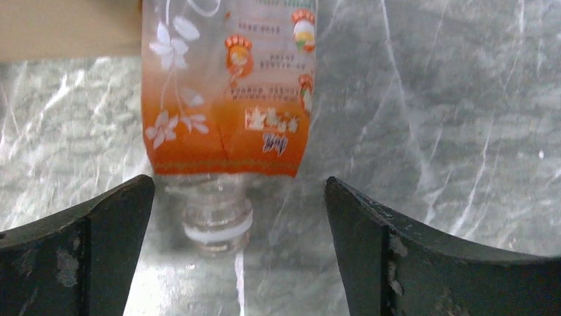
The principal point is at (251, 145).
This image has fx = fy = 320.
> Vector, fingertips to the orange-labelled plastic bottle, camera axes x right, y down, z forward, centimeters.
(-0.2, -4.1, -4.0)
